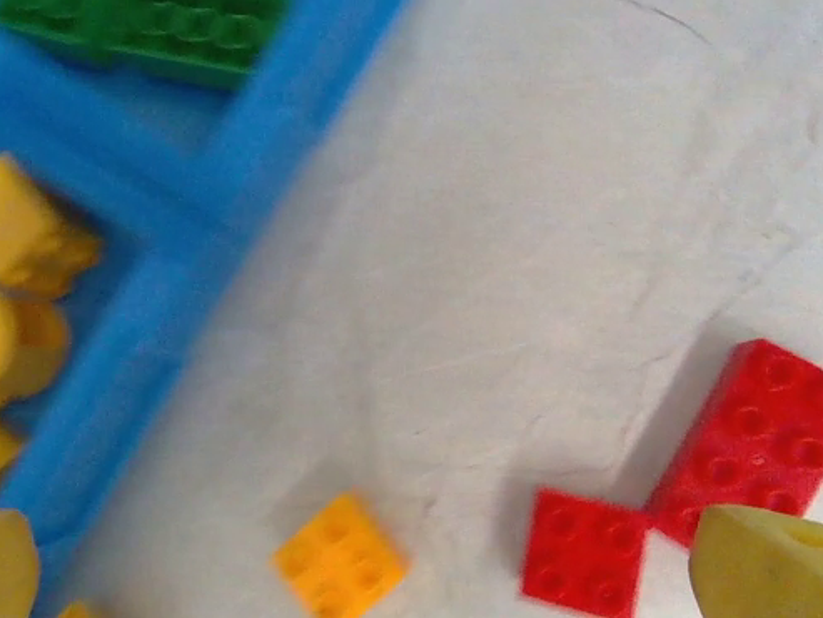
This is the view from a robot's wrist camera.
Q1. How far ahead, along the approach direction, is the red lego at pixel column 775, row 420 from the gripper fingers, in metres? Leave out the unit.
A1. 0.08

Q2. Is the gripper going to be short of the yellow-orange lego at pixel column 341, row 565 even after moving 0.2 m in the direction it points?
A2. no

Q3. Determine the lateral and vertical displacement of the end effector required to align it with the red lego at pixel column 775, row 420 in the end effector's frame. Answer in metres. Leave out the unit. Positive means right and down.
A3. (0.12, 0.04)

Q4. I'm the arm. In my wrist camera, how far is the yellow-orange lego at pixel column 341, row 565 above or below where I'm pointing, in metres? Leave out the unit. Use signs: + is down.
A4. 0.09

